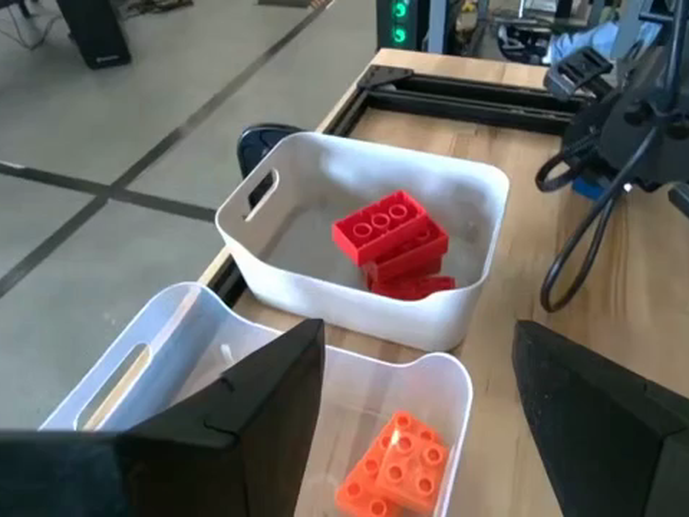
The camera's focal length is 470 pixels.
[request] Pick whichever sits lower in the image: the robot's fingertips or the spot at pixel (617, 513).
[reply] the spot at pixel (617, 513)
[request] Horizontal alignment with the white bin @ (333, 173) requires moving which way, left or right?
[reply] left
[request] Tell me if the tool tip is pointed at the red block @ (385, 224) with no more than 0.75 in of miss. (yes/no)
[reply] no
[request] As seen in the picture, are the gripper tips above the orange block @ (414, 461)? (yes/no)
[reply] yes
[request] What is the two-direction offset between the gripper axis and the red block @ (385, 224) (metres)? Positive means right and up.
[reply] [-0.010, -0.035]
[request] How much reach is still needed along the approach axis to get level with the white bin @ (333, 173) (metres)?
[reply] 0.332
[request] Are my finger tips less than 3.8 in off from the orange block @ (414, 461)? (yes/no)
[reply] no
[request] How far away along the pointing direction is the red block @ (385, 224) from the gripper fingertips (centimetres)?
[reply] 23.4
